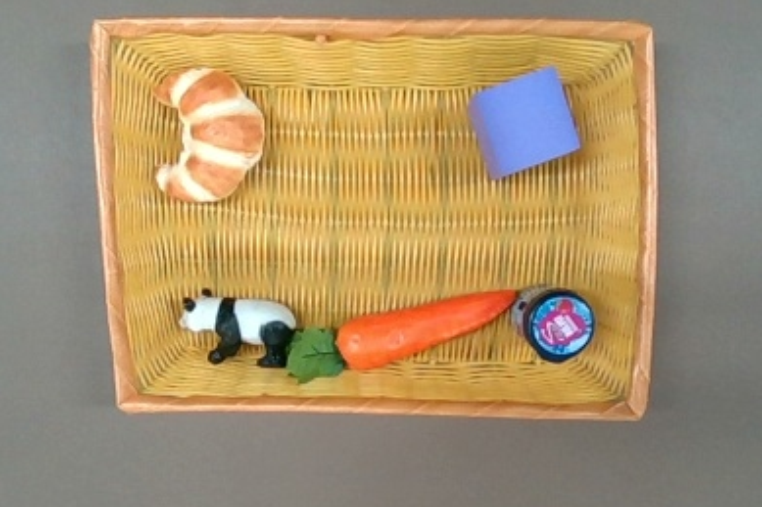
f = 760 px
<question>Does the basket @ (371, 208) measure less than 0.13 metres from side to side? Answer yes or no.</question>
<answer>No.</answer>
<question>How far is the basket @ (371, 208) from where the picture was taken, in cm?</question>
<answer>Close to 60.3 centimetres.</answer>
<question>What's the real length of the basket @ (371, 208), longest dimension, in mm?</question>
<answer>That's around 397 millimetres.</answer>
